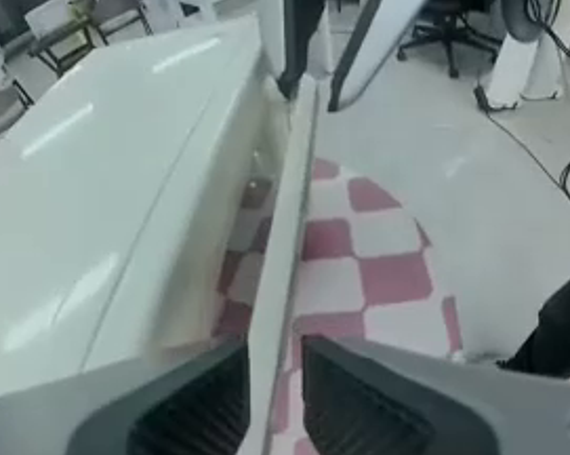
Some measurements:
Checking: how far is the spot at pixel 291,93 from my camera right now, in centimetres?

18.2 centimetres

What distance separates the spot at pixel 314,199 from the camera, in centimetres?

46.3 centimetres

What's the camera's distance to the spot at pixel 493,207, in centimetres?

115.4 centimetres

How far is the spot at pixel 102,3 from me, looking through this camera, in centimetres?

224.8 centimetres

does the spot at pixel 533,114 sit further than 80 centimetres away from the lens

Yes

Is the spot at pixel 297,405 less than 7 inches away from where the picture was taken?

No

